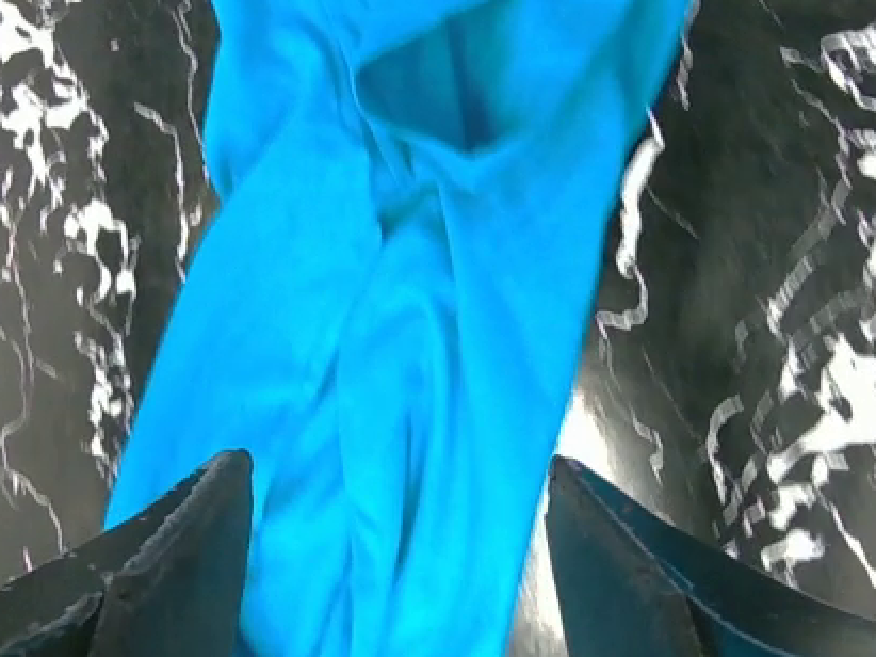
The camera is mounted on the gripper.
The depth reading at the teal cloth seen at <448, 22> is 28 centimetres.
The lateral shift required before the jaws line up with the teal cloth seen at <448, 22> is 2 centimetres to the right.
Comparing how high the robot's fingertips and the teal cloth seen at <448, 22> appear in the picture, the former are lower.
